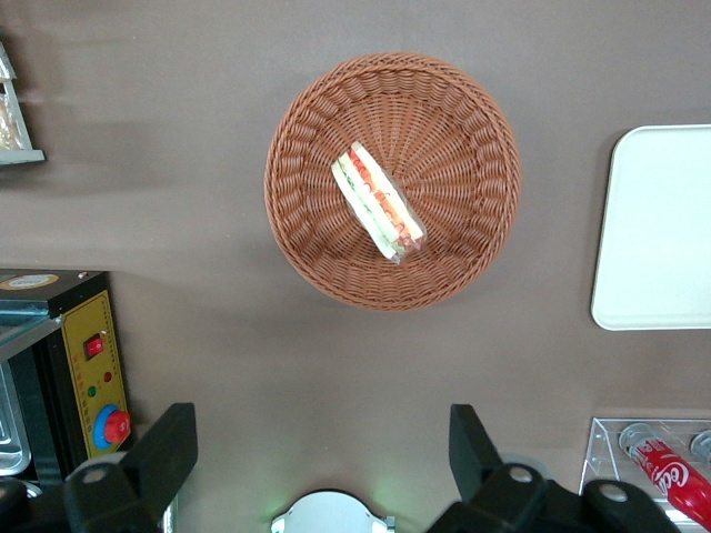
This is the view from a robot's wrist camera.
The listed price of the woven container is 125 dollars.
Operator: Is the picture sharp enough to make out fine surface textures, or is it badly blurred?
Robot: Sharp enough
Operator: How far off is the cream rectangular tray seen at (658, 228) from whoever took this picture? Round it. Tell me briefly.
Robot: Maybe 22 inches.
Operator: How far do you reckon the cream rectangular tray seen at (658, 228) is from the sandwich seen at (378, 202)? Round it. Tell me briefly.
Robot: They're about 15 inches apart.
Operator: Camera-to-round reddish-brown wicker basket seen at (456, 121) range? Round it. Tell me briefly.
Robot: 20 inches.
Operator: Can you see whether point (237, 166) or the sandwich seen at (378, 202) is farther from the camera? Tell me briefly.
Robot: Point (237, 166) is the farther one.
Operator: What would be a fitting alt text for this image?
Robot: Overhead view from a robot gripper of a wrapped sandwich in a wicker basket on a grey surface.
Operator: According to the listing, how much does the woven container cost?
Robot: 125 dollars
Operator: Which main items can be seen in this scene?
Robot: There is a wicker basket, a wrapped sandwich, a pale tray, a black and yellow appliance, red-labelled bottles in a clear container, and black gripper fingers.
